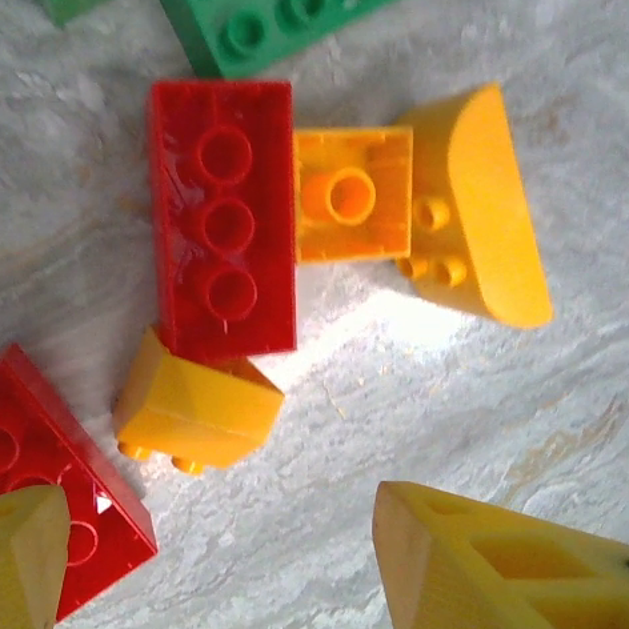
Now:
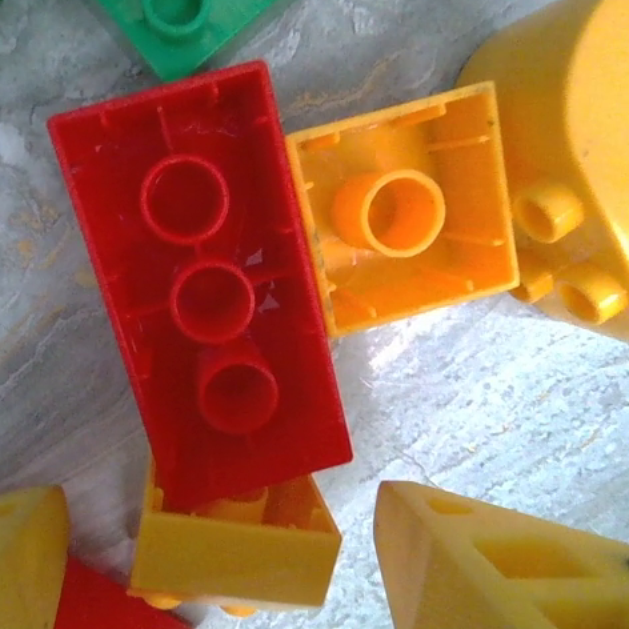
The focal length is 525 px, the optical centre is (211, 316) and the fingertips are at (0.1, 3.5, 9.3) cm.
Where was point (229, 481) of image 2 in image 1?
[213, 350]
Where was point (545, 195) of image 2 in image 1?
[432, 201]
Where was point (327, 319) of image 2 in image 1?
[297, 252]
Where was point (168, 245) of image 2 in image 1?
[209, 183]
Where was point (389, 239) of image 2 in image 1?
[339, 210]
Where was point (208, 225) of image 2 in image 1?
[235, 176]
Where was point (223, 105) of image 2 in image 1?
[259, 103]
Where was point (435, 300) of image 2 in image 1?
[360, 254]
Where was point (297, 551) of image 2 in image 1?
[256, 396]
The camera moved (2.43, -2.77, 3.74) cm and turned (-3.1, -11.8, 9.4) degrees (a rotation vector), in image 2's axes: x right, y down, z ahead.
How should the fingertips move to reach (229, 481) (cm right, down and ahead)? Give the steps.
Match in image 1: (213, 350)
Lens distortion: small
With the camera's turn undone = (213, 350) rotated by (3.1, 11.8, -9.4) degrees = (326, 312)
Shift in y = 312 - 481 = -169 px
Pixels from centre = 312 - 316 = -4 px
Depth = (focal length * move down - pixels from centre * move ahead) / shift = (525 * (-2.77) - (-4) * 3.74) / (-169) = (-1454.25 - (-14.96)) / (-169) = -1439.29 / (-169) = 8.5 cm
Right of the camera = (x - centre x) * depth / focal length = (229 - 211) * 8.5 / 525 = 0.3 cm
Down from the camera = (y - centre y) * depth / focal length = (481 - 316) * 8.5 / 525 = 2.7 cm
From the fingertips = (right, down, depth) - fingertips = (0.3, 2.7, 8.5) - (0.1, 3.5, 9.3) = (0.2, -0.8, -0.8) cm
Between the fingers? maybe
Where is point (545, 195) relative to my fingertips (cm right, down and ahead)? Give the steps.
Match in image 1: (432, 201)
Lens distortion: small
With the camera's turn undone = (432, 201) rotated by (3.1, 11.8, -9.4) degrees = (550, 106)
Shift in y = 106 - 195 = -89 px
Pixels from centre = 106 - 316 = -210 px
Depth = (focal length * move down - pixels from centre * move ahead) / shift = (525 * (-2.77) - (-210) * 3.74) / (-89) = (-1454.25 - (-785.4)) / (-89) = -668.85 / (-89) = 7.5 cm
Right of the camera = (x - centre x) * depth / focal length = (545 - 211) * 7.5 / 525 = 4.8 cm
Down from the camera = (y - centre y) * depth / focal length = (195 - 316) * 7.5 / 525 = -1.7 cm
From the fingertips = (right, down, depth) - fingertips = (4.8, -1.7, 7.5) - (0.1, 3.5, 9.3) = (4.7, -5.2, -1.8) cm
Between the fingers? no
